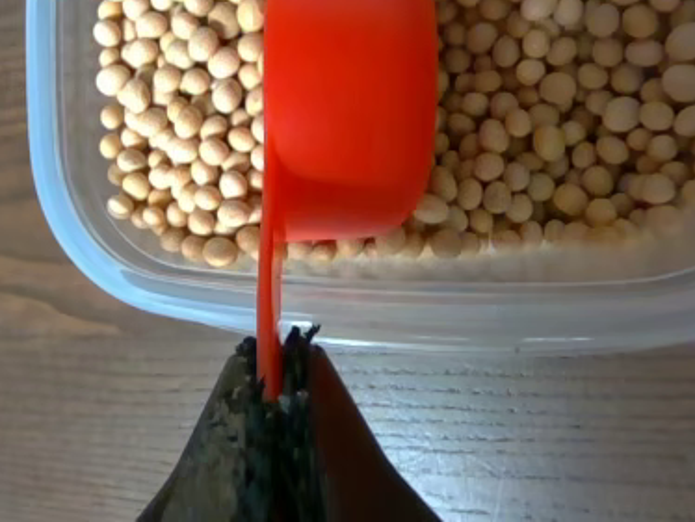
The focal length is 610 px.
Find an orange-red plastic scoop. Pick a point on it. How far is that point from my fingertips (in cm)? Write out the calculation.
Where the fingertips would meet: pixel (260, 405), depth ≈ 9.5 cm
Orange-red plastic scoop: pixel (348, 17), depth ≈ 10.0 cm
Ahead = object depth − fingertip depth = 10.0 − 9.5 = 0.5 cm
Right of the fingertips ≈ 1.5 cm
Down from the fingertips ≈ -6.2 cm
Distance = √(ahead² + right² + down²) = √(0.5² + 1.5² + (-6.2)²) = 6.4 cm
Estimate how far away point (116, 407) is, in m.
0.224
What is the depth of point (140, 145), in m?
0.149
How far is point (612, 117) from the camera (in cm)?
12.6
